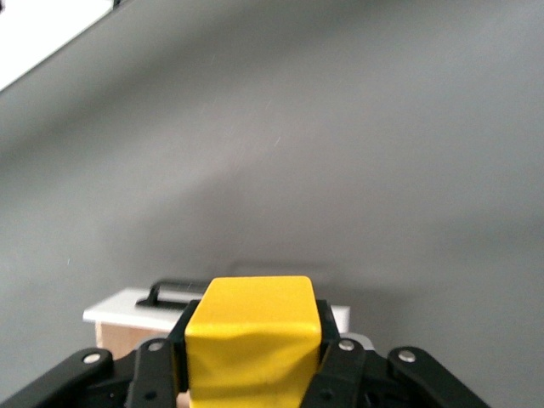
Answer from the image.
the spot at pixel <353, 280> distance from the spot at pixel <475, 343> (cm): 19.5
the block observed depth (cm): 11.4
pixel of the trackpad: No trackpad in this image.
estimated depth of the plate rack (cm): Not in this picture.
